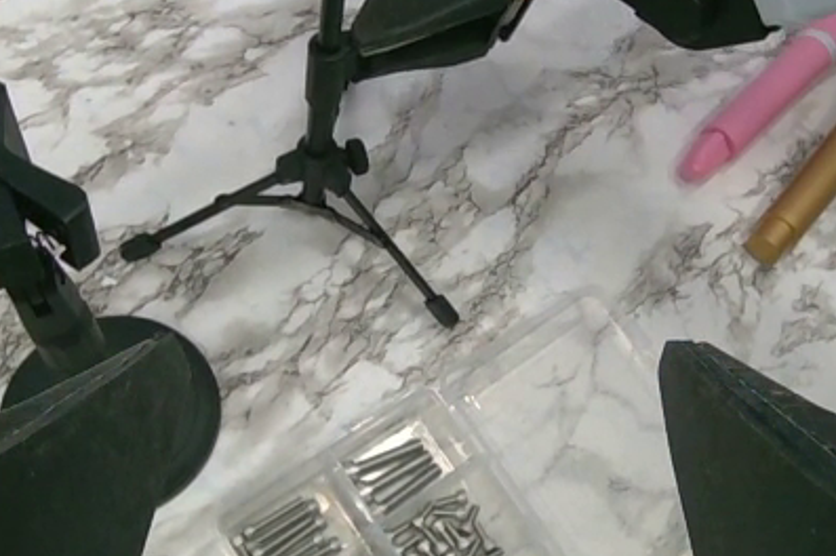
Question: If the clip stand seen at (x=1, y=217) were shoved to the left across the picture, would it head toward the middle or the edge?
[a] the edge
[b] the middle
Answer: a

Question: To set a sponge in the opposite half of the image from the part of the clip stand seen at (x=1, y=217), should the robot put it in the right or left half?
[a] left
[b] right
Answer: b

